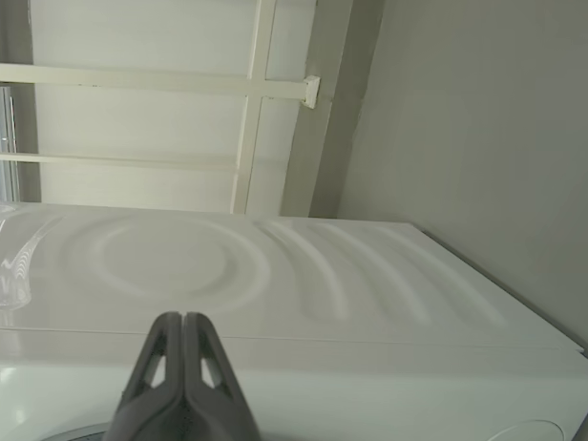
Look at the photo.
what's the real distance the spot at (344, 25) to the spot at (389, 335) 782 mm
Of the spot at (277, 91) and the spot at (389, 335), which lies nearer to the camera? the spot at (389, 335)
With the spot at (476, 244) as zero, what's the depth of the spot at (344, 25)? 312 mm
Using depth, how far is the spot at (420, 9) from the spot at (583, 407)? 702 mm
How far is the spot at (476, 244) to the spot at (277, 91)? 582 mm
From where this photo was taken, how far away is the spot at (583, 407)? 510 mm
Report the depth value at the spot at (420, 9). 936 mm
Tell me how far into the scene the spot at (444, 146) sits, measured from the camera. 849 mm
